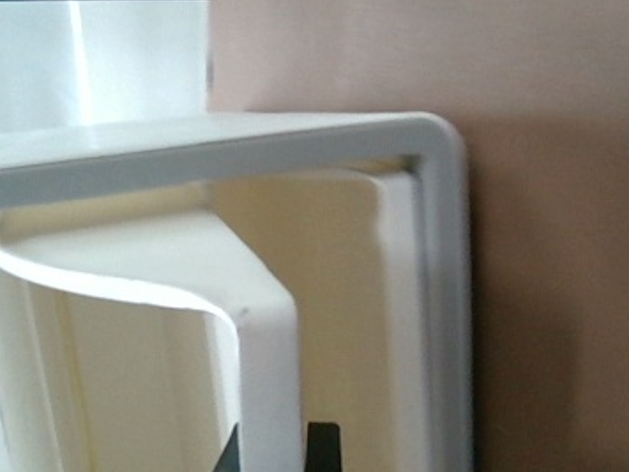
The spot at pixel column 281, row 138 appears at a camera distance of 20 centimeters.
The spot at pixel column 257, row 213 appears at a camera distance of 25 centimeters.
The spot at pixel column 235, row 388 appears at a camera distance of 13 centimeters.
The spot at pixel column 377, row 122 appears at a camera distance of 21 centimeters.
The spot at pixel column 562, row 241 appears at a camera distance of 19 centimeters.
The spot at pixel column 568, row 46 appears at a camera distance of 18 centimeters.
